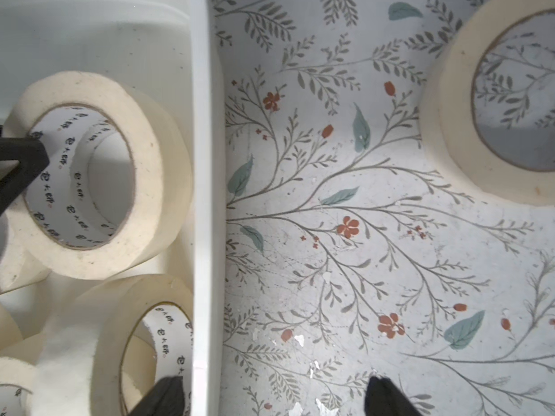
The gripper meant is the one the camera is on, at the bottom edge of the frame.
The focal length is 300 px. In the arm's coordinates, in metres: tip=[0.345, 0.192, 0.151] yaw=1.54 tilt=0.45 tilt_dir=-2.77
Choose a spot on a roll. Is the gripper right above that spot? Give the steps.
Roll: pixel (91, 228)
Going straight down, the gripper lands at: (313, 282)
Error right in the picture: about -0.171 m
Error up in the picture: about 0.038 m
Picture right, in the arm's axes = (cos(yaw), sin(yaw)) = (cos(1.54), sin(1.54)) = (0.031, 1.000)
Picture up, in the arm's axes = (-sin(yaw), cos(yaw)) = (-1.000, 0.031)
Move = error right * picture right + error up * picture up = -0.171 * (0.031, 1.000) + 0.038 * (-1.000, 0.031) = (-0.043, -0.170) m
Goal = tip + move = (0.345, 0.192) + (-0.043, -0.170) = (0.302, 0.022) m
Distance to move = sqrt((-0.043)^2 + (-0.170)^2) = 0.175 m
Lined up (within 0.02 m)? 0.175 >= 0.02, so no
